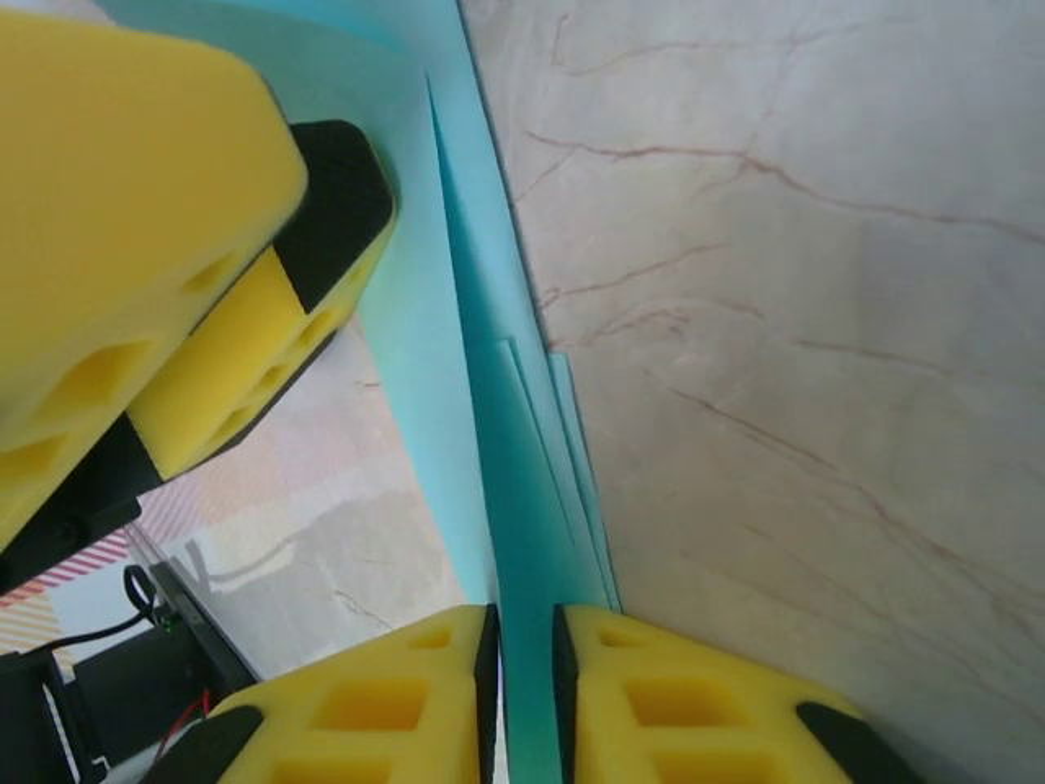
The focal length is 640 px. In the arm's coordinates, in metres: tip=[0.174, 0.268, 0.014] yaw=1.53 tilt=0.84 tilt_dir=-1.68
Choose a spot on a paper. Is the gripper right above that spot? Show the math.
Paper: pixel (498, 441)
Going straight down, the gripper lands at: (542, 625)
Gap right in the image ~ -0.010 m
Gap up in the image ~ 0.027 m
Image right, in the arm's axes = (cos(yaw), sin(yaw)) = (cos(1.53), sin(1.53)) = (0.041, 0.999)
Image up, in the arm's axes = (-sin(yaw), cos(yaw)) = (-0.999, 0.041)
Move = gap right * image right + gap up * image up = -0.010 * (0.041, 0.999) + 0.027 * (-0.999, 0.041) = (-0.027, -0.009) m
Goal = tip + move = (0.174, 0.268) + (-0.027, -0.009) = (0.147, 0.259) m
Distance to move = sqrt((-0.027)**2 + (-0.009)**2) = 0.028 m
Lined up (within 0.02 m)? 0.028 >= 0.02, so no
